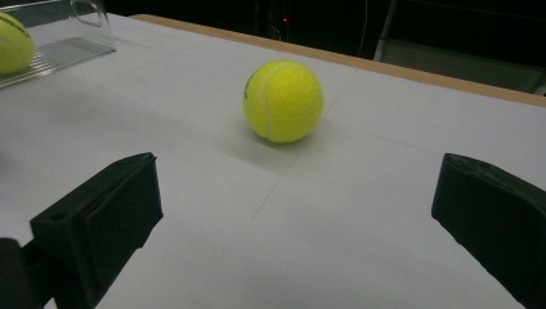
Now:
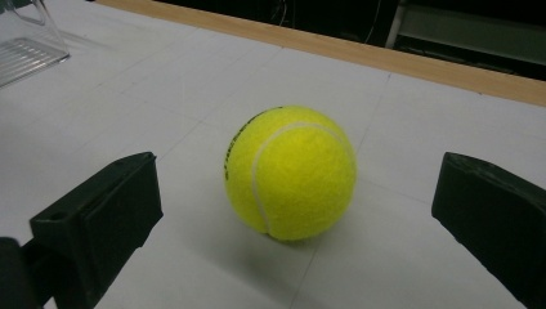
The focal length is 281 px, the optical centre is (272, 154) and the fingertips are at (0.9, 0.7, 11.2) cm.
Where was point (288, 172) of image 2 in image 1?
[282, 86]
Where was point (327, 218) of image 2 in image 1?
[305, 118]
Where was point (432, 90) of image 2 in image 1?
[385, 79]
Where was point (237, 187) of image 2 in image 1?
[253, 98]
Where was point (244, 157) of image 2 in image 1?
[257, 82]
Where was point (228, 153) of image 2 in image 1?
[247, 84]
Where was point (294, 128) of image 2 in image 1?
[286, 65]
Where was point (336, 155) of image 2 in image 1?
[310, 81]
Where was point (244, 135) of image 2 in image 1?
[257, 72]
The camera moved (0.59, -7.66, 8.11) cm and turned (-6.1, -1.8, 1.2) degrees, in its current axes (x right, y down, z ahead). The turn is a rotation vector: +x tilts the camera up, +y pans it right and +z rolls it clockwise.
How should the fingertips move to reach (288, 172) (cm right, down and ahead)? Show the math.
Match in image 1: (282, 86)
Lens distortion: small
Corrected for the turn = (282, 86) rotated by (6.1, 1.8, -1.2) degrees = (290, 53)
Disparity in y = 53 - 172 = -119 px
Pixels from centre = 53 - 154 = -101 px
Depth = (focal length * move down - pixels from centre * move ahead) / disparity = (281 * (-7.66) - (-101) * 8.11) / (-119) = (-2152.46 - (-819.11)) / (-119) = -1333.35 / (-119) = 11.2 cm
Right of the camera = (x - centre x) * depth / focal length = (288 - 272) * 11.2 / 281 = 0.6 cm
Down from the camera = (y - centre y) * depth / focal length = (172 - 154) * 11.2 / 281 = 0.7 cm
From the fingertips = (right, down, depth) - fingertips = (0.6, 0.7, 11.2) - (0.9, 0.7, 11.2) = (-0.3, 0.0, 0.0) cm
Would closing now pinch that exact spot? yes
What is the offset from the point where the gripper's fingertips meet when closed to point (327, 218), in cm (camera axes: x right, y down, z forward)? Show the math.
Match in image 1: (305, 118)
Lens distortion: small
Corrected for the turn = (305, 118) rotated by (6.1, 1.8, -1.2) degrees = (314, 86)
Disparity in y = 86 - 218 = -132 px
Pixels from centre = 86 - 154 = -68 px
Depth = (focal length * move down - pixels from centre * move ahead) / disparity = (281 * (-7.66) - (-68) * 8.11) / (-132) = (-2152.46 - (-551.48)) / (-132) = -1600.98 / (-132) = 12.1 cm
Right of the camera = (x - centre x) * depth / focal length = (327 - 272) * 12.1 / 281 = 2.4 cm
Down from the camera = (y - centre y) * depth / focal length = (218 - 154) * 12.1 / 281 = 2.8 cm
From the fingertips = (right, down, depth) - fingertips = (2.4, 2.8, 12.1) - (0.9, 0.7, 11.2) = (1.5, 2.1, 0.9) cm
Would closing now pinch that exact spot? no
